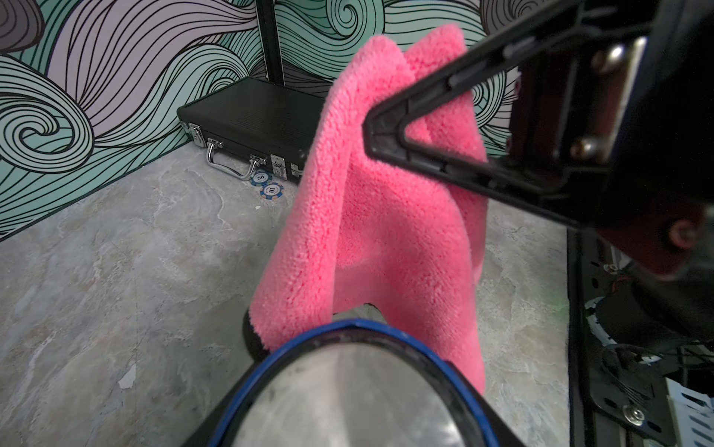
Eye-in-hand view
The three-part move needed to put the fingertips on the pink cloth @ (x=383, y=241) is 13 mm right, 37 mm up and 28 mm forward.
